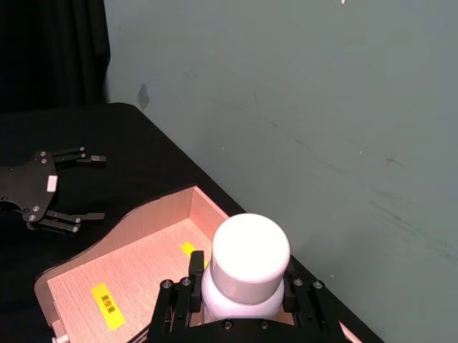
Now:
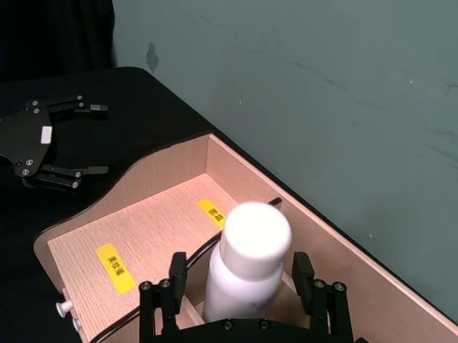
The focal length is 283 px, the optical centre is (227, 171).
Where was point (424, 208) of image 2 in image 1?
[373, 255]
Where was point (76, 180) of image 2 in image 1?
[76, 225]
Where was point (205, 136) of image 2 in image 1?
[190, 188]
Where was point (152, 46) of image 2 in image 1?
[144, 87]
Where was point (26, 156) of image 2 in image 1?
[33, 202]
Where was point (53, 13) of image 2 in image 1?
[52, 51]
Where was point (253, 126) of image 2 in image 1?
[233, 171]
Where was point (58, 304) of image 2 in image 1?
[54, 339]
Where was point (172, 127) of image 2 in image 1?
[159, 166]
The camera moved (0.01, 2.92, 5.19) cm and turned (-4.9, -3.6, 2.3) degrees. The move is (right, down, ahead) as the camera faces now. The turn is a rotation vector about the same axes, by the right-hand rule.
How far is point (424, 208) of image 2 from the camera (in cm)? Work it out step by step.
Match in image 1: (373, 255)
Lens distortion: small
Corrected for the turn = (373, 255) rotated by (4.9, 3.6, -2.3) degrees = (396, 225)
Disparity in x = 396 - 424 = -28 px
Pixels from centre = 396 - 227 = 169 px
Depth = (focal length · move right - pixels from centre · move ahead) / disparity = (283 · 0.01 - 169 · 5.19) / (-28) = (2.83 - 877.11) / (-28) = -874.28 / (-28) = 31.2 cm
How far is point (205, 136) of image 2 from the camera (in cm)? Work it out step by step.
Match in image 1: (190, 188)
Lens distortion: small
Corrected for the turn = (190, 188) rotated by (4.9, 3.6, -2.3) degrees = (208, 165)
Disparity in y = 165 - 136 = 29 px
Pixels from centre = 165 - 171 = -6 px
Depth = (focal length · move down - pixels from centre · move ahead) / disparity = (283 · 2.92 - (-6) · 5.19) / 29 = (826.36 - (-31.14)) / 29 = 857.5 / 29 = 29.6 cm
